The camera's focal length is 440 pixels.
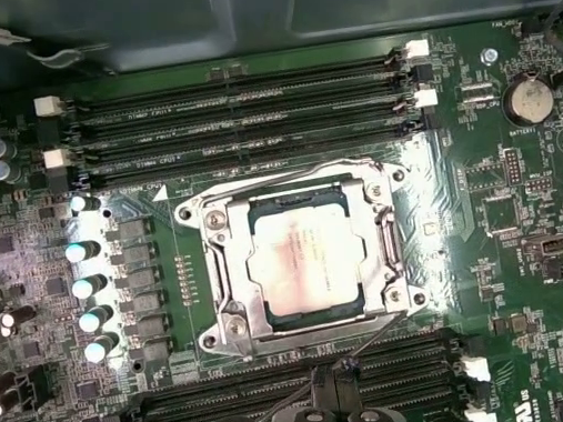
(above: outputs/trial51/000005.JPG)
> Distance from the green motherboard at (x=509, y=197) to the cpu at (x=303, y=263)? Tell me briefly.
I'd say 10.1 cm.
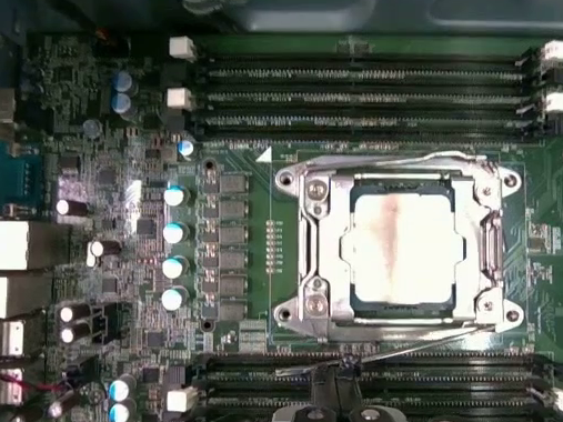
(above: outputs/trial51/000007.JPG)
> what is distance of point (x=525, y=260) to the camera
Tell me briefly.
17.9 cm or so.
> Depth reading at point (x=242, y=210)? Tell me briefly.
Somewhere near 17.9 cm.
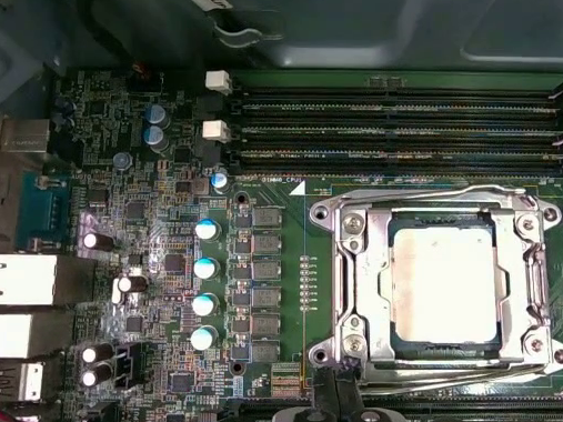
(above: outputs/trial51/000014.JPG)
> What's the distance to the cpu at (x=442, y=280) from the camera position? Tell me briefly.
16.5 cm.
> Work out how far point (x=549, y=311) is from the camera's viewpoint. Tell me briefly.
It's about 16.8 cm away.
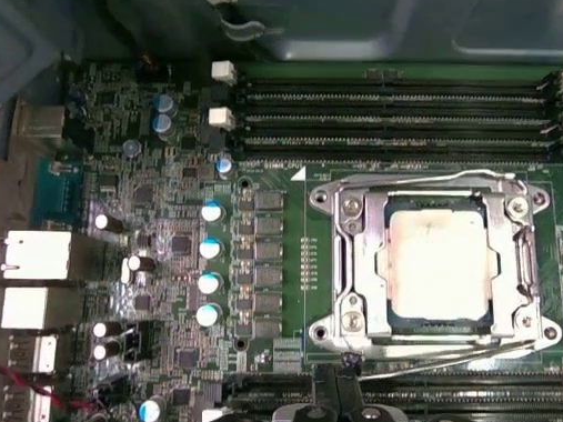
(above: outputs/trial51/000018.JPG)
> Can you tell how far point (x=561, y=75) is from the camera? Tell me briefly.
Roughly 17.8 cm from the viewpoint.
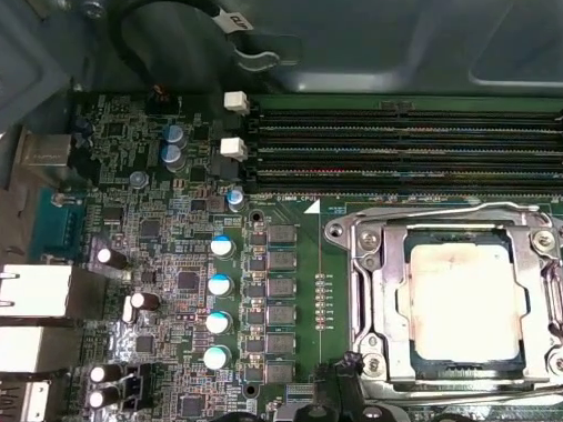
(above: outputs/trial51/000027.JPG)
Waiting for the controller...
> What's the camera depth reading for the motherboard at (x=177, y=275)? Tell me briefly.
It's 17.7 cm away.
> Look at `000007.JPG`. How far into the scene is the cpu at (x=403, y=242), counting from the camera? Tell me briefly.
Maybe 17.4 cm.
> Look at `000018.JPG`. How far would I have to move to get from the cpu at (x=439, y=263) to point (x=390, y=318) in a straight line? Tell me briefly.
Estimated: 3.0 cm.
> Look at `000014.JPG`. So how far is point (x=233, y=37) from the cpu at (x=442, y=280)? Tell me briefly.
approx 12.3 cm
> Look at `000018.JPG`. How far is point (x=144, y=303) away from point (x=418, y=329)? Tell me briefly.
Around 11.2 cm, point to point.
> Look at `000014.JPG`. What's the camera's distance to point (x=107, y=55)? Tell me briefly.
That's 17.9 cm.
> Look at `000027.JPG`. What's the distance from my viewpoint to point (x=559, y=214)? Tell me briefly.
Estimated at 17.7 cm.
